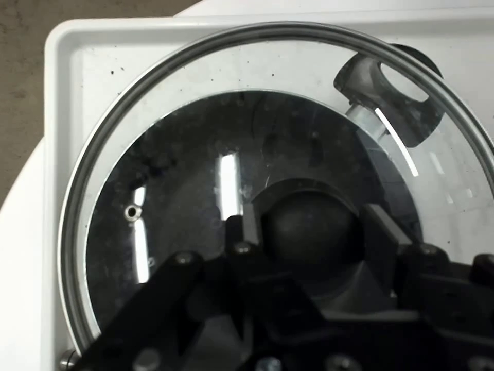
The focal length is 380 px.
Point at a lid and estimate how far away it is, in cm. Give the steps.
Position in the image: (285, 104)
Endpoints: (63, 207), (481, 126)
Apparent span = √((481 − 63)² + (207 − 126)²) = 426 px
True span ≈ 24.8 cm
Depth = focal length × true span / apparent span = 380 × 24.8 / 426 = 22.1 cm
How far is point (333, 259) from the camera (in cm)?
16.2
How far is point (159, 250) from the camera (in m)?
0.217
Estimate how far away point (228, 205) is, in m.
0.218
